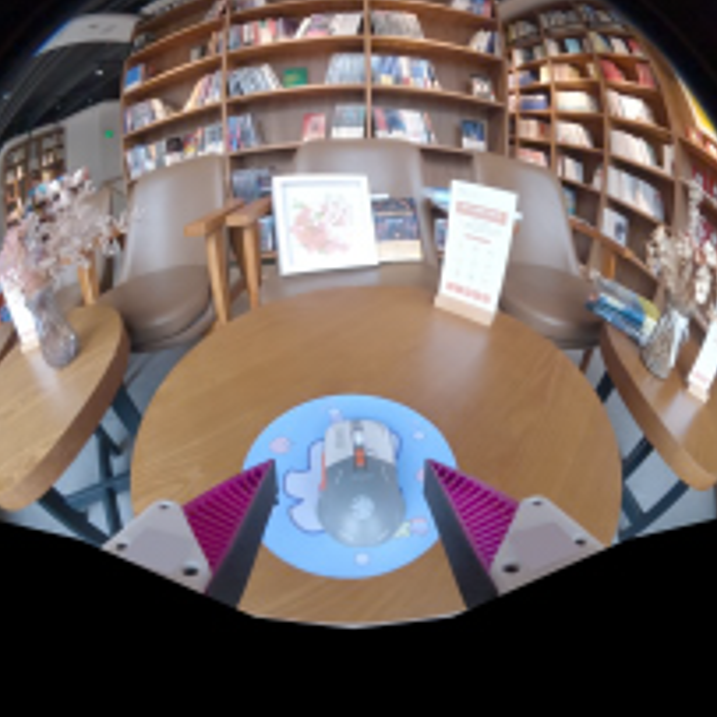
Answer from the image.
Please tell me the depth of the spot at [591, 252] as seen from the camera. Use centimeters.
In camera coordinates, the spot at [591, 252] has a depth of 182.1 cm.
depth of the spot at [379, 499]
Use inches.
In this image, the depth of the spot at [379, 499] is roughly 8.2 in.
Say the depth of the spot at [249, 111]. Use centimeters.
The estimated depth of the spot at [249, 111] from the camera is 145.5 cm.
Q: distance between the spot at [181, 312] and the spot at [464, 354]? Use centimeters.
The actual distance between the spot at [181, 312] and the spot at [464, 354] is close to 69.0 cm.
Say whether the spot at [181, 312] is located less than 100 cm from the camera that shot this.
yep
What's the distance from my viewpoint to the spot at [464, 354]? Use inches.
Measured from the camera, the spot at [464, 354] is 16.4 in away.
